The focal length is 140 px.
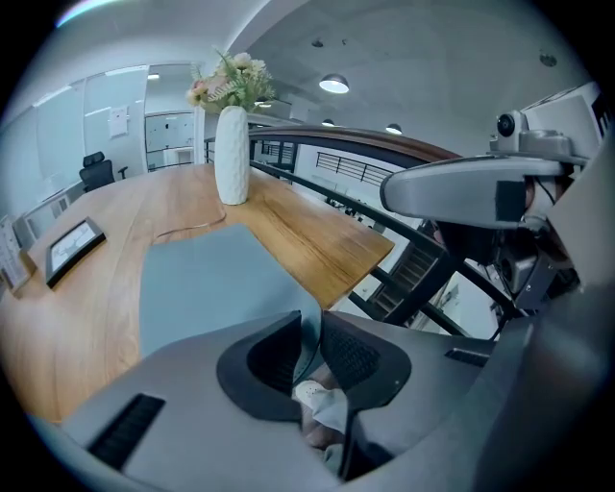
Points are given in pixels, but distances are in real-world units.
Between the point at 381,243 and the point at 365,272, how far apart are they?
11.5 cm

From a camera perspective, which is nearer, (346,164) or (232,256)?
(232,256)

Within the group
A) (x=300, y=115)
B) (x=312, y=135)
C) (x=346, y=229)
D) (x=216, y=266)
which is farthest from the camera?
(x=300, y=115)

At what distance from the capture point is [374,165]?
16.442 feet

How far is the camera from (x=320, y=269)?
0.645 feet

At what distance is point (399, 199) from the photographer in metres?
0.073

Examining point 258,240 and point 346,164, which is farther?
point 346,164

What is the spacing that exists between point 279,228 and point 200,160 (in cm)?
331.9

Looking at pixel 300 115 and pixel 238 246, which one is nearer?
pixel 238 246

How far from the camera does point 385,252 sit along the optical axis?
264mm

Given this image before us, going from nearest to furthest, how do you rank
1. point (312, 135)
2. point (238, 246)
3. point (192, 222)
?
1. point (238, 246)
2. point (192, 222)
3. point (312, 135)

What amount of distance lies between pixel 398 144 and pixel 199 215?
50.1 cm

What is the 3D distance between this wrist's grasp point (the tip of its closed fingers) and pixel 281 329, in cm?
3.7

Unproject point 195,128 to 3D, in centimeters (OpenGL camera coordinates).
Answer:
(-206.3, 211.1, -182.2)

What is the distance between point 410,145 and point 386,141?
0.068 m

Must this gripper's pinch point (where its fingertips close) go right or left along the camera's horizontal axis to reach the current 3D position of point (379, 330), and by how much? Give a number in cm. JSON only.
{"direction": "right", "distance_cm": 3.3}

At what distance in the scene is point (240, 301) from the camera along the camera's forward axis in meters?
0.138

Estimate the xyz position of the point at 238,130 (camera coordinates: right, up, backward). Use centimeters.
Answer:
(-13.4, 21.8, -22.1)

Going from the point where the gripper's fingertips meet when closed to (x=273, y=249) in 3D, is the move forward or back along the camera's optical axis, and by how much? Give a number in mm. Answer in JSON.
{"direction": "forward", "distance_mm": 102}

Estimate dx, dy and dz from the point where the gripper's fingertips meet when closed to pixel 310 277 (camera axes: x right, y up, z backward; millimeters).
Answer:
(-5, 10, -72)

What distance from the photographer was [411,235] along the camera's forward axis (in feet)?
1.176

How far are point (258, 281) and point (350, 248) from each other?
16.4 centimetres

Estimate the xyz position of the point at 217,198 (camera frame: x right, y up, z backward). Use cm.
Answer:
(-23.0, 11.4, -32.4)

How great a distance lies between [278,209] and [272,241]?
5.11 inches

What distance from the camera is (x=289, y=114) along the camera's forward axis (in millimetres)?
4326

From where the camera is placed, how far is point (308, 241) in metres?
0.244

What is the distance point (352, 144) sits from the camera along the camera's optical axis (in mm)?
403
